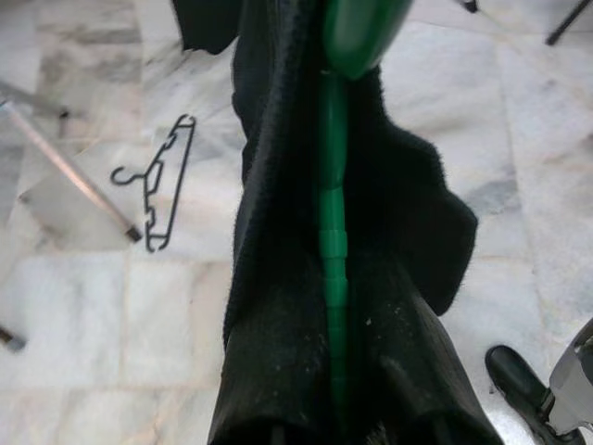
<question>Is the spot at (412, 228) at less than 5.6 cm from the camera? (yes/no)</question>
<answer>no</answer>
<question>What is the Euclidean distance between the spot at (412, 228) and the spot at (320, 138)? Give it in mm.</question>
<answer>41</answer>
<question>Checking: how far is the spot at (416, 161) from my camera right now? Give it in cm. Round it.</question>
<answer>9</answer>
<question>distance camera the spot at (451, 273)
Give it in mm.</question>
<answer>109</answer>
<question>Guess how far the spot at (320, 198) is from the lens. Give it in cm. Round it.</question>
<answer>7</answer>
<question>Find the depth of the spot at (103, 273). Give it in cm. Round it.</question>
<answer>82</answer>
